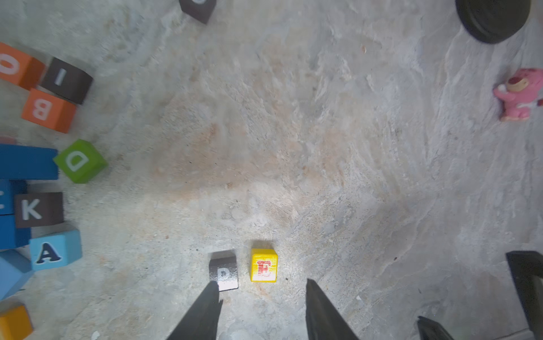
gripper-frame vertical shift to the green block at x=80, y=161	up: 0.8 in
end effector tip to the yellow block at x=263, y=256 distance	4.5 in
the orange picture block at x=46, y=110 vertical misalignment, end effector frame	up: 2.4 in
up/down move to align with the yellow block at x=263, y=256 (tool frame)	down: 3.0 in
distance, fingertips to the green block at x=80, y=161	8.2 in
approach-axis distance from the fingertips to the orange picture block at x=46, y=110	4.9 in
